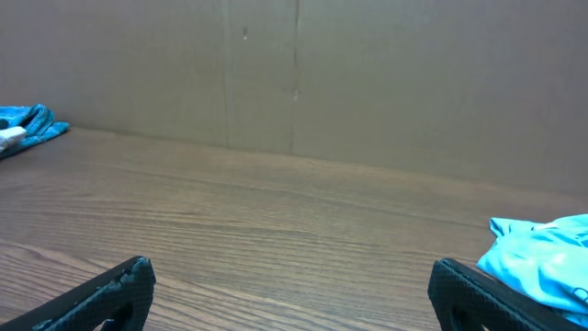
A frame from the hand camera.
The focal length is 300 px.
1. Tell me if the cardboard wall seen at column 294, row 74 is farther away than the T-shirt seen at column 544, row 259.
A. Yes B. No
A. Yes
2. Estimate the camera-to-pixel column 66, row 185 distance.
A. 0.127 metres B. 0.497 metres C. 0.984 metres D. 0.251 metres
B. 0.497 metres
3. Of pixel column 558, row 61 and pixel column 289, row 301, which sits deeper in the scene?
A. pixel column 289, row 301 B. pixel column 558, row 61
B. pixel column 558, row 61
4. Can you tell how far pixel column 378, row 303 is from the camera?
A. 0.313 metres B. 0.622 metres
A. 0.313 metres
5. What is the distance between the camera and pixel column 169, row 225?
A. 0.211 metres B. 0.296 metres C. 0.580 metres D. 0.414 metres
D. 0.414 metres
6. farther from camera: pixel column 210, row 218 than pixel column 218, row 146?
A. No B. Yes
A. No
